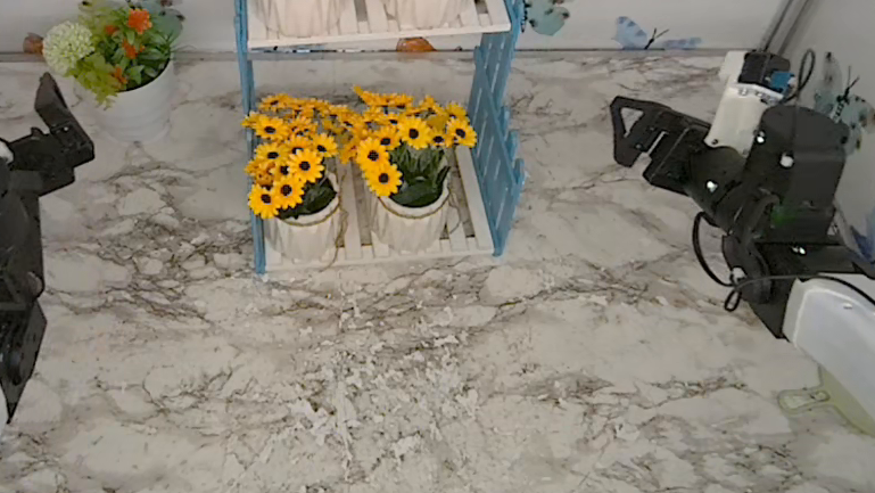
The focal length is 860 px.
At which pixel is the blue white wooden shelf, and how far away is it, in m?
(456, 67), 1.223 m
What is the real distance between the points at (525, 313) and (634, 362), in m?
0.126
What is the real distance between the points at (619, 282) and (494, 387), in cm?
20.7
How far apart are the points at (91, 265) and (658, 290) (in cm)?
66.7
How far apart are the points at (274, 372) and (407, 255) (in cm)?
20.7
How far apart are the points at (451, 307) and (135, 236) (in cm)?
38.7
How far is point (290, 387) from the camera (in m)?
0.924
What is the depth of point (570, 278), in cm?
100.7
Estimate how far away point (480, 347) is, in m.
0.954
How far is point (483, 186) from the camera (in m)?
1.064
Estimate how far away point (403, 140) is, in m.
0.901
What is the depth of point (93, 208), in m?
1.074
